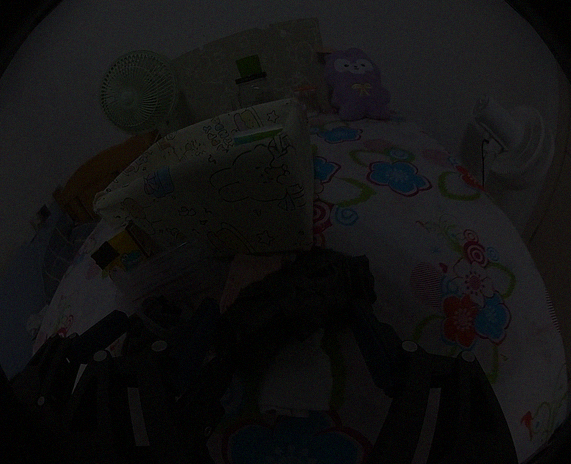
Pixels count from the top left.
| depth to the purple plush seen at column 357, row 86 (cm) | 35.8 |
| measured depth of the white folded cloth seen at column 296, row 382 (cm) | 9.9 |
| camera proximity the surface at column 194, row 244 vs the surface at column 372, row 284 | surface at column 372, row 284 |
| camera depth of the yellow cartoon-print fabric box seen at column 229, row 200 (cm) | 14.4 |
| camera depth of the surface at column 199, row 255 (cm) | 16.6 |
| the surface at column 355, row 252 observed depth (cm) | 16.9 |
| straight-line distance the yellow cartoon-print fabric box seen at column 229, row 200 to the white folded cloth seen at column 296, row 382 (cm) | 12.0 |
